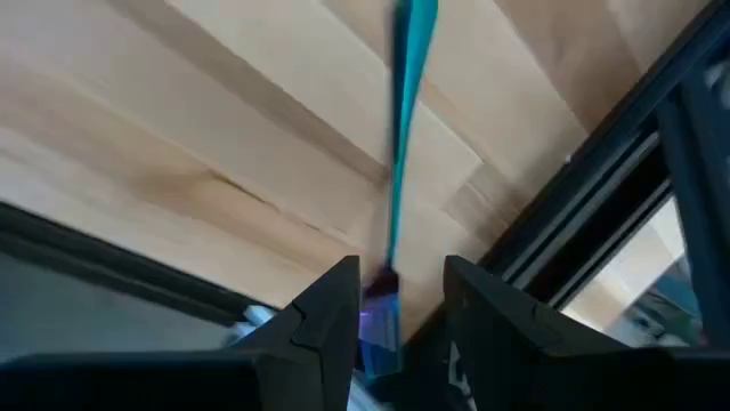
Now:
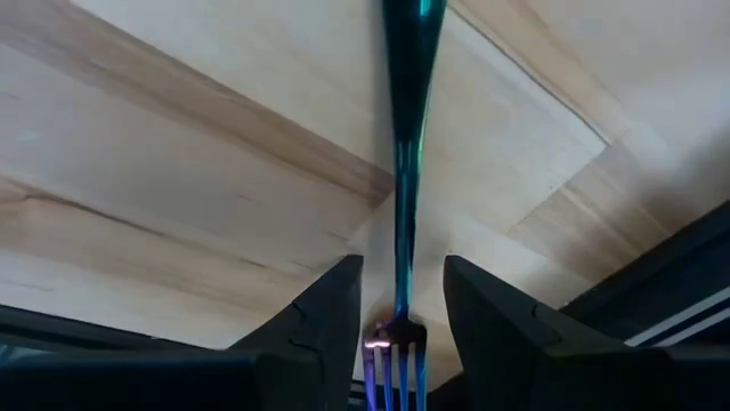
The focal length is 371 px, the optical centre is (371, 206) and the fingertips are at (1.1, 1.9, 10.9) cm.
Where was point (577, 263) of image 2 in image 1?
[478, 231]
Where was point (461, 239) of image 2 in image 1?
[420, 212]
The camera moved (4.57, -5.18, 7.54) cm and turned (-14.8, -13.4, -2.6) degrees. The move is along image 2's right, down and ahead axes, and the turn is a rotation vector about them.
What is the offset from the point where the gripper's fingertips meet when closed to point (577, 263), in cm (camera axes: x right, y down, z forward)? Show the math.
In image 1: (478, 231)
Lens distortion: small
Corrected for the turn = (478, 231) rotated by (14.8, 13.4, 2.6) degrees = (585, 139)
Disparity in y = 139 - 263 = -124 px
Pixels from centre = 139 - 206 = -67 px
Depth = (focal length * move down - pixels from centre * move ahead) / disparity = (371 * (-5.18) - (-67) * 7.54) / (-124) = (-1921.78 - (-505.18)) / (-124) = -1416.6 / (-124) = 11.4 cm
Right of the camera = (x - centre x) * depth / focal length = (577 - 371) * 11.4 / 371 = 6.3 cm
Down from the camera = (y - centre y) * depth / focal length = (263 - 206) * 11.4 / 371 = 1.8 cm
Offset = (right, down, depth) - fingertips = (6.3, 1.8, 11.4) - (1.1, 1.9, 10.9) = (5.2, -0.1, 0.5) cm
Is that point where the fingertips would close? no
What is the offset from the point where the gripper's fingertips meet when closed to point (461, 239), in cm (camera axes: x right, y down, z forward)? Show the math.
In image 1: (420, 212)
Lens distortion: small
Corrected for the turn = (420, 212) rotated by (14.8, 13.4, 2.6) degrees = (518, 116)
Disparity in y = 116 - 239 = -123 px
Pixels from centre = 116 - 206 = -90 px
Depth = (focal length * move down - pixels from centre * move ahead) / disparity = (371 * (-5.18) - (-90) * 7.54) / (-123) = (-1921.78 - (-678.6)) / (-123) = -1243.18 / (-123) = 10.1 cm
Right of the camera = (x - centre x) * depth / focal length = (461 - 371) * 10.1 / 371 = 2.5 cm
Down from the camera = (y - centre y) * depth / focal length = (239 - 206) * 10.1 / 371 = 0.9 cm
Offset = (right, down, depth) - fingertips = (2.5, 0.9, 10.1) - (1.1, 1.9, 10.9) = (1.4, -1.0, -0.8) cm
Is that point where the fingertips would close? maybe
